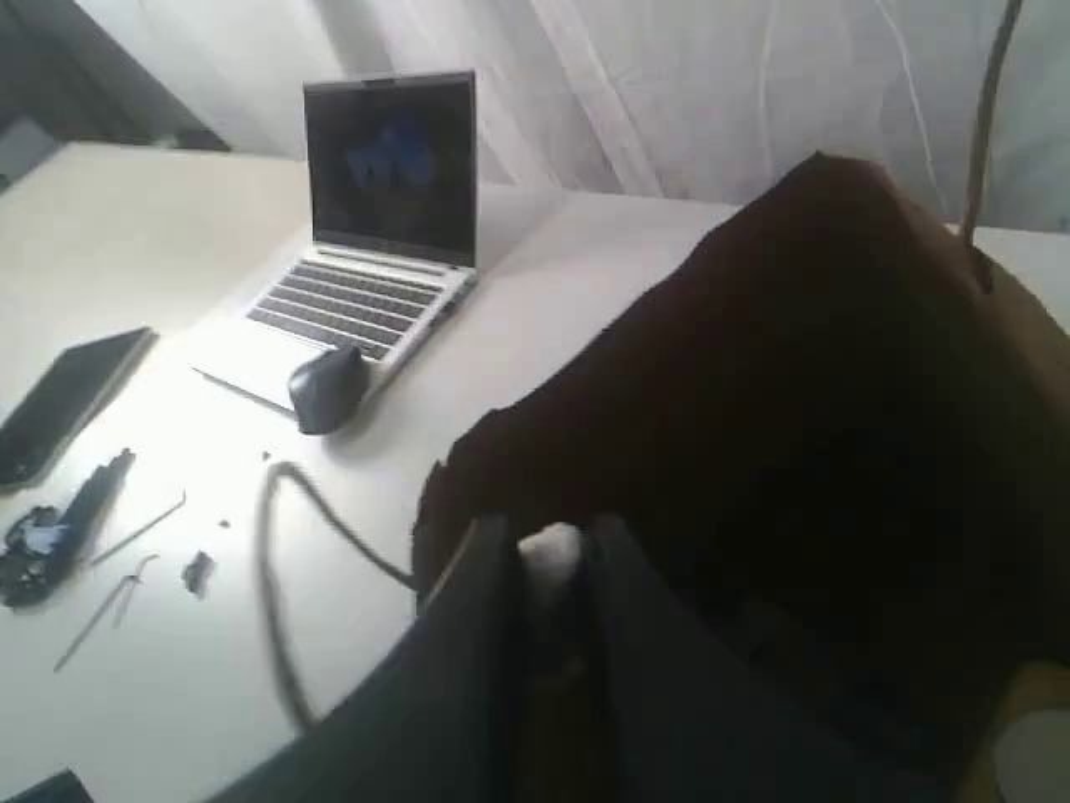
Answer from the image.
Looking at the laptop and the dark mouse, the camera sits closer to the dark mouse.
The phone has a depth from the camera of 39.3 in.
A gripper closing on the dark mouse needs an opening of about 3.1 in.
